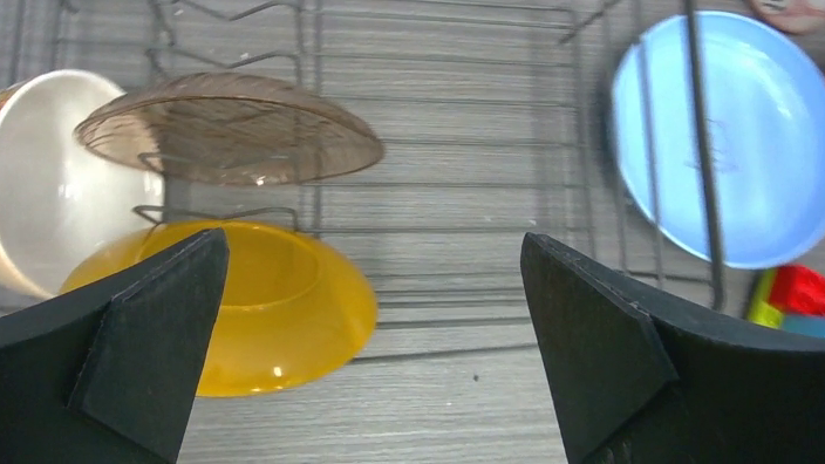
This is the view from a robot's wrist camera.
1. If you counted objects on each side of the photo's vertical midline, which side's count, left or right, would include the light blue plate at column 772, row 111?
right
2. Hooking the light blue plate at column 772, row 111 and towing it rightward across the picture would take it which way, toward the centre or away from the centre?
away from the centre
